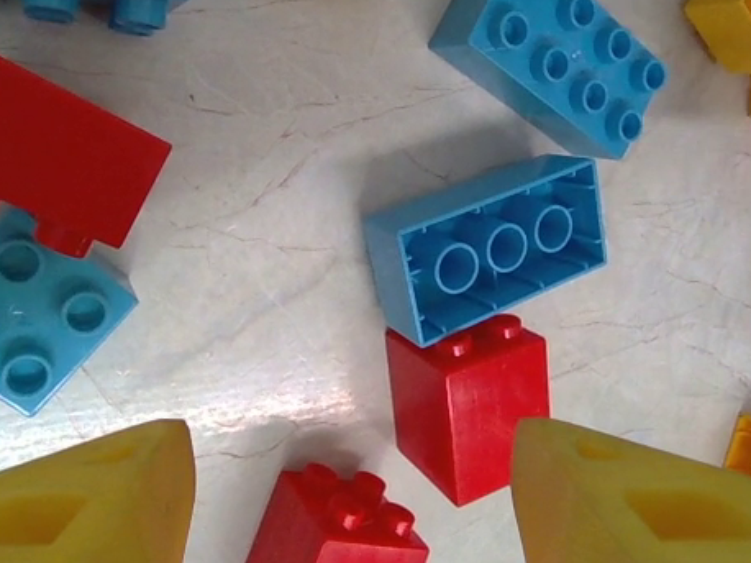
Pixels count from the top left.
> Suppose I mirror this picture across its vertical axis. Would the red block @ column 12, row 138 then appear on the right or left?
Right
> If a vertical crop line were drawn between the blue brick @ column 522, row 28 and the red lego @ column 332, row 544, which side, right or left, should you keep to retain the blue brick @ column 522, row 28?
Right
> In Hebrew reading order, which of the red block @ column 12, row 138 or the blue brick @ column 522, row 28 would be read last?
The red block
